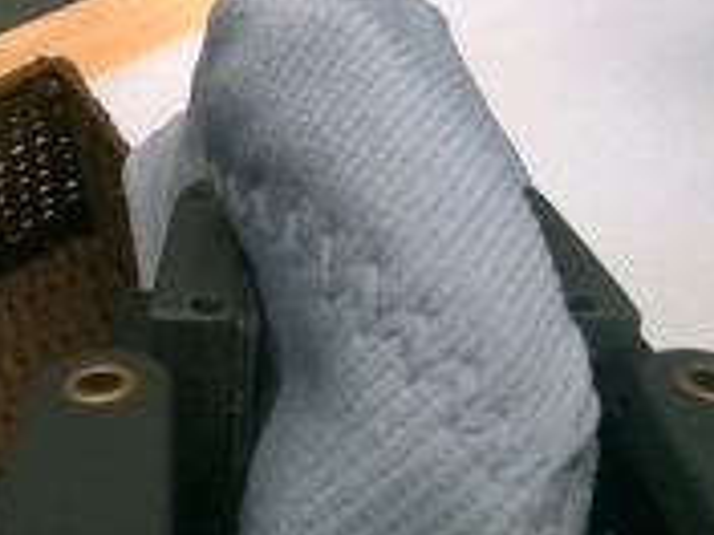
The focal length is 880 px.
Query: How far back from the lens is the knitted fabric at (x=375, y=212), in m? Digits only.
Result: 0.076
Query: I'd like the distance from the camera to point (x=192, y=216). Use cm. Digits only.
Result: 9.6
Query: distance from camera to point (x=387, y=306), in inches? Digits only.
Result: 2.9
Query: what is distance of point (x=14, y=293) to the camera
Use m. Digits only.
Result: 0.448
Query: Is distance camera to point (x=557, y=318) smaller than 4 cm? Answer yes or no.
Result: no
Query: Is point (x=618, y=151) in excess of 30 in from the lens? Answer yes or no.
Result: no
